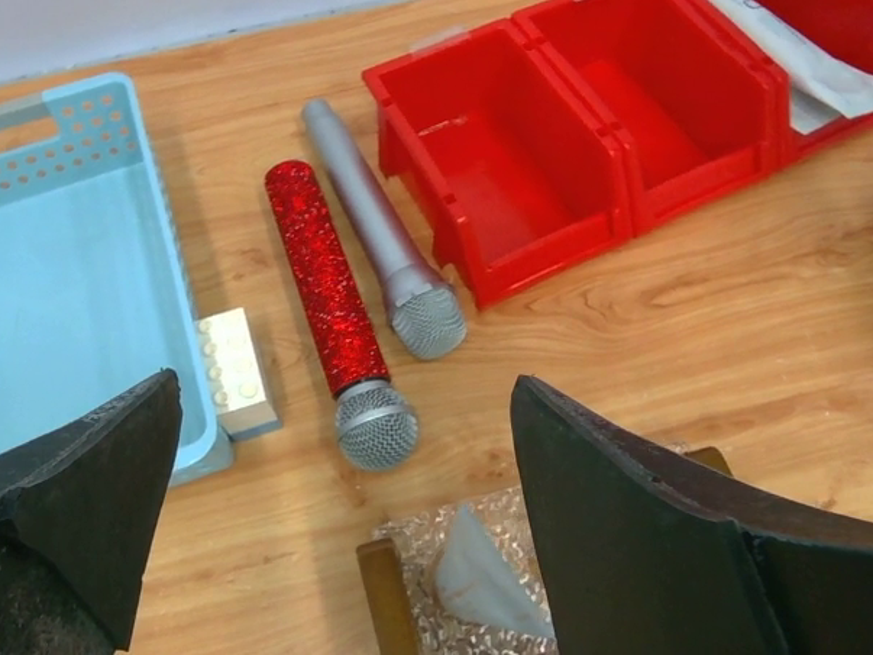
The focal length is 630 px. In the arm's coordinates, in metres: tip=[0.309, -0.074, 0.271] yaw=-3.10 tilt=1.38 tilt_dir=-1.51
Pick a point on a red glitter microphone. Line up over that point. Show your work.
Red glitter microphone: pixel (377, 419)
Spot straight below the gripper: (379, 528)
Offset right in the image ≈ 0.000 m
Offset up in the image ≈ 0.061 m
Image right, in the arm's axes = (cos(yaw), sin(yaw)) = (cos(-3.10), sin(-3.10)) = (-0.999, -0.042)
Image up, in the arm's axes = (-sin(yaw), cos(yaw)) = (0.042, -0.999)
Move = offset right · image right + offset up · image up = 0.000 · (-0.999, -0.042) + 0.061 · (0.042, -0.999) = (0.003, -0.061) m
New position = tip + move = (0.309, -0.074) + (0.003, -0.061) = (0.312, -0.135) m
Length of the move = √(0.003² + (-0.061)²) = 0.061 m
Already lined up (within 0.02 m)? 0.061 ≥ 0.02, so no
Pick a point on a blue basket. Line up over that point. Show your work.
Blue basket: pixel (9, 299)
Spot straight below the gripper: (379, 528)
Offset right in the image ≈ -0.277 m
Offset up in the image ≈ 0.173 m
Image right, in the arm's axes = (cos(yaw), sin(yaw)) = (cos(-3.10), sin(-3.10)) = (-0.999, -0.042)
Image up, in the arm's axes = (-sin(yaw), cos(yaw)) = (0.042, -0.999)
Move = offset right · image right + offset up · image up = -0.277 · (-0.999, -0.042) + 0.173 · (0.042, -0.999) = (0.284, -0.161) m
New position = tip + move = (0.309, -0.074) + (0.284, -0.161) = (0.593, -0.235) m
Length of the move = √(0.284² + (-0.161)²) = 0.326 m
Already lined up (within 0.02 m)? 0.326 ≥ 0.02, so no
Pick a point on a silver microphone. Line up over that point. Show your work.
Silver microphone: pixel (419, 296)
Spot straight below the gripper: (379, 528)
Offset right in the image ≈ 0.027 m
Offset up in the image ≈ 0.141 m
Image right, in the arm's axes = (cos(yaw), sin(yaw)) = (cos(-3.10), sin(-3.10)) = (-0.999, -0.042)
Image up, in the arm's axes = (-sin(yaw), cos(yaw)) = (0.042, -0.999)
Move = offset right · image right + offset up · image up = 0.027 · (-0.999, -0.042) + 0.141 · (0.042, -0.999) = (-0.021, -0.142) m
New position = tip + move = (0.309, -0.074) + (-0.021, -0.142) = (0.288, -0.216) m
Length of the move = √((-0.021)² + (-0.142)²) = 0.144 m
Already lined up (within 0.02 m)? 0.144 ≥ 0.02, so no
